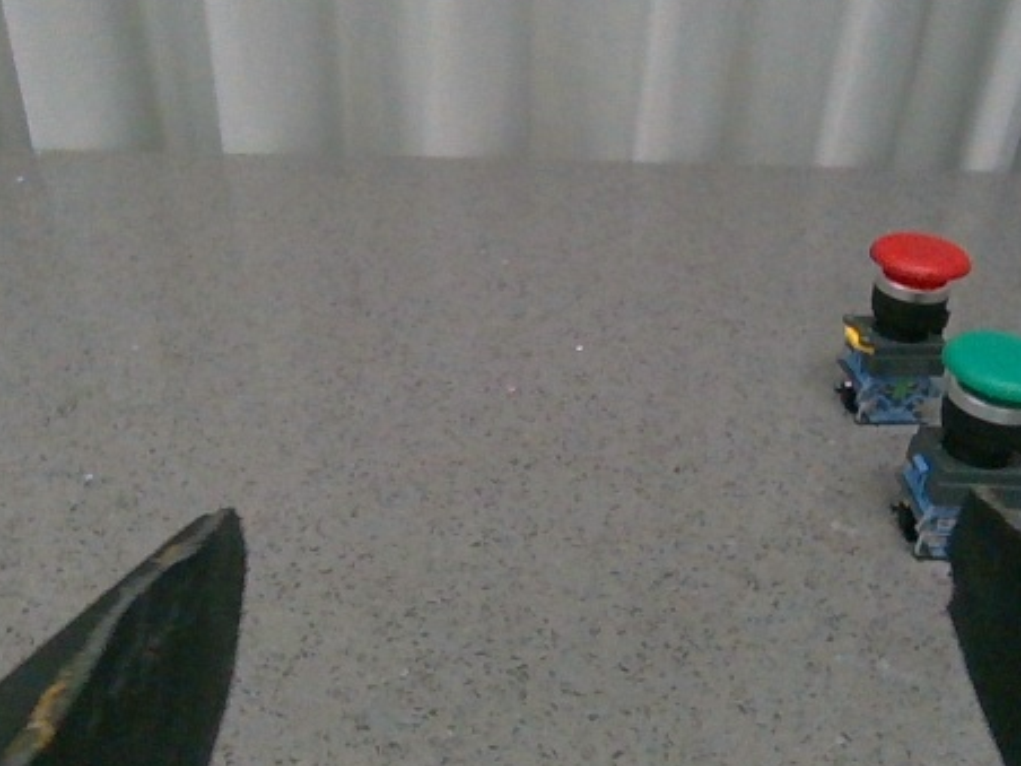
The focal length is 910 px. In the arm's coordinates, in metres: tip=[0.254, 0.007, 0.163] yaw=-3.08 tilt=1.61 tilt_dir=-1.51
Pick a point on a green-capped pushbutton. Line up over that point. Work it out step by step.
Green-capped pushbutton: pixel (1001, 373)
Spot straight below the gripper: below the image
Error right in the image ≈ 0.151 m
Error up in the image ≈ 0.161 m
Image right, in the arm's axes = (cos(yaw), sin(yaw)) = (cos(-3.08), sin(-3.08)) = (-0.998, -0.062)
Image up, in the arm's axes = (-sin(yaw), cos(yaw)) = (0.062, -0.998)
Move = error right * image right + error up * image up = 0.151 * (-0.998, -0.062) + 0.161 * (0.062, -0.998) = (-0.141, -0.170) m
New position = tip + move = (0.254, 0.007) + (-0.141, -0.170) = (0.113, -0.163) m
Length of the move = sqrt((-0.141)^2 + (-0.170)^2) = 0.221 m
Already lined up (within 0.02 m)? 0.221 >= 0.02, so no
